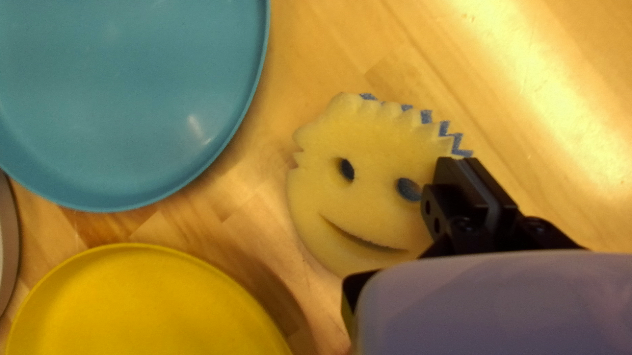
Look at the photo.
* **3D distance between the spot at pixel (274, 208) and the spot at pixel (360, 309):** 0.180 m
* **3D distance between the spot at pixel (563, 96) and the spot at pixel (177, 60):** 0.252 m
* **3D distance between the spot at pixel (328, 168) and the spot at pixel (123, 192):** 0.170 m
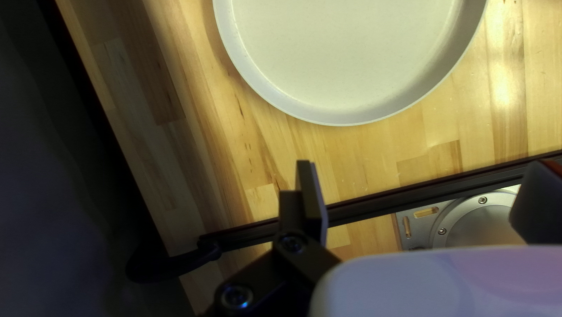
* **3D distance between the spot at pixel (80, 15) and the spot at pixel (332, 171):** 0.305 m
* **3D distance between the spot at pixel (315, 160) and the spot at pixel (549, 194):** 0.283 m
* **3D distance between the spot at pixel (298, 214) and the spot at pixel (419, 29):** 0.310 m
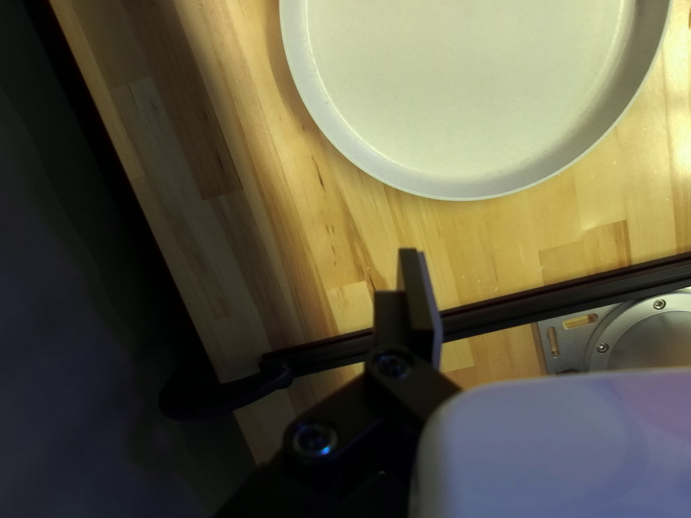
* **3D distance between the spot at pixel (405, 27) and the spot at pixel (669, 176):** 0.223 m
* **3D distance between the spot at pixel (29, 252) and the spot at pixel (620, 36):** 0.471 m
* **3D distance between the spot at pixel (322, 129) and the spot at pixel (83, 170):** 0.267 m
